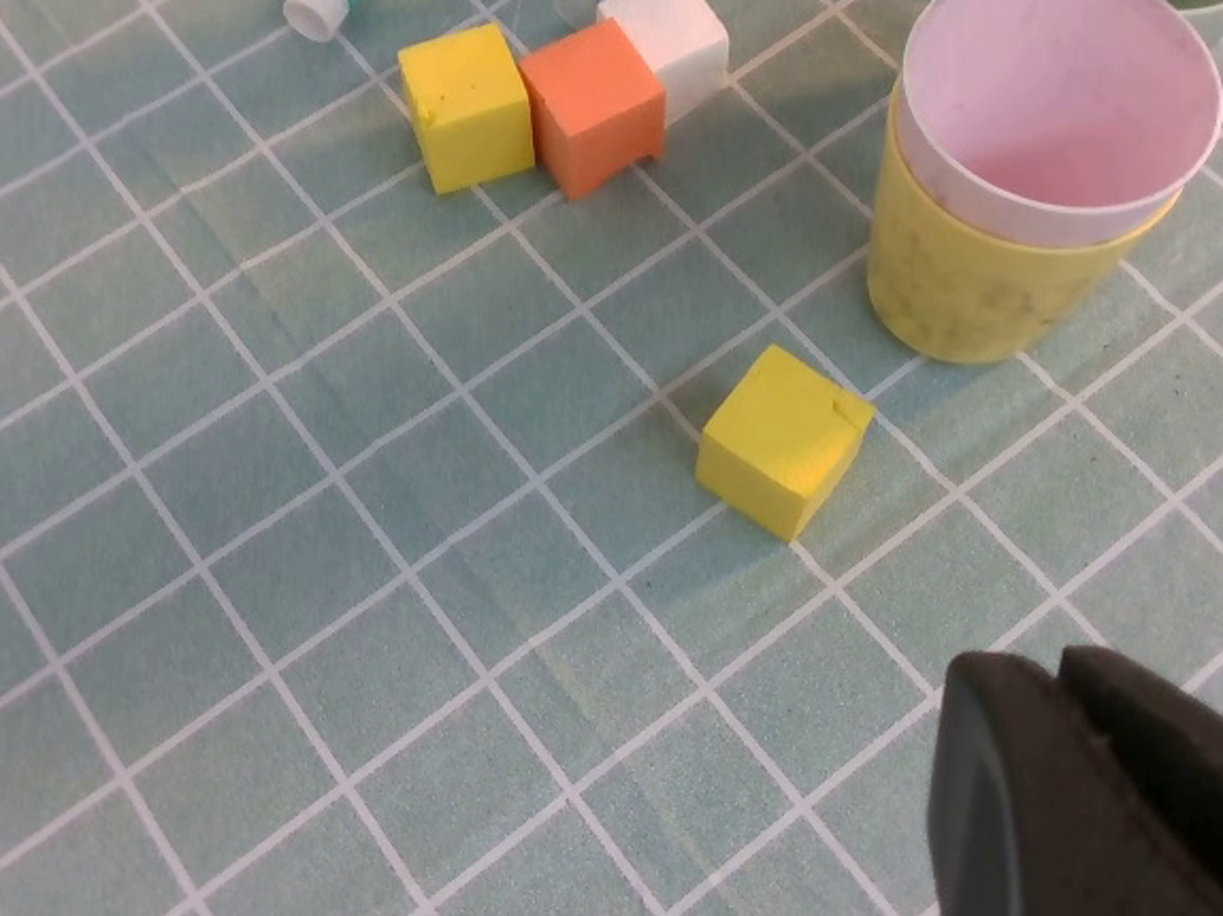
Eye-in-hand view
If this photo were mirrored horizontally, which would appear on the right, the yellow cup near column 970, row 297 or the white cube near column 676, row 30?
the white cube

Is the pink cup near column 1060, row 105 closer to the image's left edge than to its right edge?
no

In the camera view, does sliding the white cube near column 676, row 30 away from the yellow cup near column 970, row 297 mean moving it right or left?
left

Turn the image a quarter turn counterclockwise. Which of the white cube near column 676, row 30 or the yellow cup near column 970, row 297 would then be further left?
the white cube

